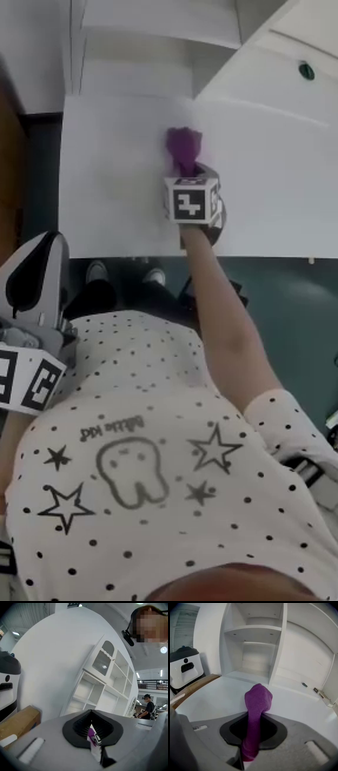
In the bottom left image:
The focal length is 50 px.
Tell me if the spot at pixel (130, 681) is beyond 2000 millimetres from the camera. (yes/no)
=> no
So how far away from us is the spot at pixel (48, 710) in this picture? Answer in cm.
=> Its depth is about 55.4 centimetres.
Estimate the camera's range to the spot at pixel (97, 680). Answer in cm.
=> Depth: 46.2 centimetres.
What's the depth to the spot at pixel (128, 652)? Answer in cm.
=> Close to 277.4 centimetres.
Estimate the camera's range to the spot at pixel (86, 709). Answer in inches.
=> 24.4 inches from the camera.
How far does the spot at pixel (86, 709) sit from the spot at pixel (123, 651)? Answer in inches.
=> About 69.9 inches apart.
